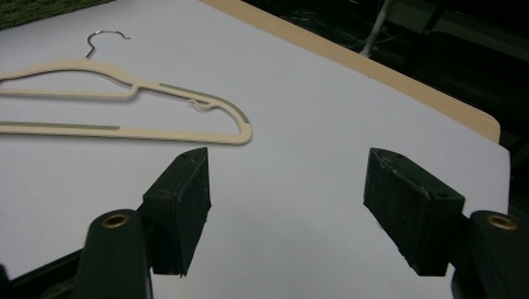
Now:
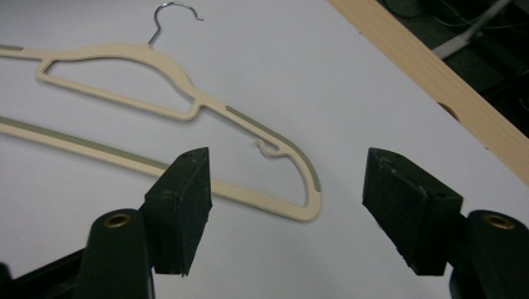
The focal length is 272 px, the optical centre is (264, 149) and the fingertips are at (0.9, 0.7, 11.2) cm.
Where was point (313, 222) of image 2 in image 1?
[248, 144]
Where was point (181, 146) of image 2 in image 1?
[127, 117]
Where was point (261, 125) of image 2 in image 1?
[191, 90]
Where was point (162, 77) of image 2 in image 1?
[102, 77]
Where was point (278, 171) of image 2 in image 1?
[212, 118]
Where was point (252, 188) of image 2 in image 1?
[193, 132]
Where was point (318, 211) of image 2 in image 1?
[250, 136]
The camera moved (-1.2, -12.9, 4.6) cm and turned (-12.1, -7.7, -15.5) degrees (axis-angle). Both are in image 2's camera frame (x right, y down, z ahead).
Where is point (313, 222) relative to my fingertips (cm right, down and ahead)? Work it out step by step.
Match in image 1: (248, 144)
Lens distortion: small
With the camera's turn undone = (248, 144) rotated by (12.1, 7.7, 15.5) degrees = (294, 87)
Parallax in y = 87 − 222 = -135 px
Pixels from centre = 87 − 149 = -62 px
Depth = (focal length × move down − pixels from centre × move ahead) ÷ parallax = (272 × (-12.9) − (-62) × 4.6) ÷ (-135) = (-3508.8 − (-285.2)) ÷ (-135) = -3223.6 ÷ (-135) = 23.9 cm
Right of the camera = (x − centre x) × depth ÷ focal length = (313 − 264) × 23.9 ÷ 272 = 4.3 cm
Down from the camera = (y − centre y) × depth ÷ focal length = (222 − 149) × 23.9 ÷ 272 = 6.4 cm
Offset = (right, down, depth) − fingertips = (4.3, 6.4, 23.9) − (0.9, 0.7, 11.2) = (3.4, 5.7, 12.7) cm
If I closed now, would that point be between the fingertips? no
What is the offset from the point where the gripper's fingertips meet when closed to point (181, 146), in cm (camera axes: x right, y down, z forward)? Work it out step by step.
Match in image 1: (127, 117)
Lens distortion: small
With the camera's turn undone = (127, 117) rotated by (12.1, 7.7, 15.5) degrees = (184, 29)
Parallax in y = 29 − 146 = -117 px
Pixels from centre = 29 − 149 = -120 px
Depth = (focal length × move down − pixels from centre × move ahead) ÷ parallax = (272 × (-12.9) − (-120) × 4.6) ÷ (-117) = (-3508.8 − (-552)) ÷ (-117) = -2956.8 ÷ (-117) = 25.3 cm
Right of the camera = (x − centre x) × depth ÷ focal length = (181 − 264) × 25.3 ÷ 272 = -7.7 cm
Down from the camera = (y − centre y) × depth ÷ focal length = (146 − 149) × 25.3 ÷ 272 = -0.3 cm
Offset = (right, down, depth) − fingertips = (-7.7, -0.3, 25.3) − (0.9, 0.7, 11.2) = (-8.6, -1.0, 14.1) cm
If I closed now, would that point be between the fingertips? no
